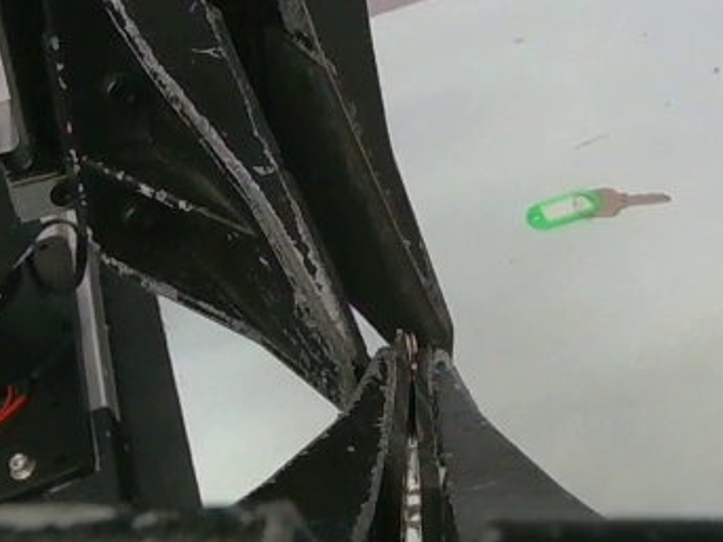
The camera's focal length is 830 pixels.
Compare the depth of the spot at x=414, y=418 and the spot at x=681, y=384. Which is farther? the spot at x=681, y=384
Could you work out the distance between the spot at x=296, y=43 and the spot at x=431, y=479 in mm? 104 millimeters
Which one is closer to the lens, the spot at x=409, y=378 or the spot at x=350, y=513, in this image? the spot at x=350, y=513
How far from the camera would you say the spot at x=648, y=277 is in mm? 486 millimeters
How far off is the spot at x=431, y=479 from whoever took this picture in mm? 89 millimeters
Camera-to-spot at x=296, y=43 range in mm? 165 millimeters
What's the straight distance from the spot at x=414, y=418 over to the spot at x=648, y=277 in mm? 410 millimeters
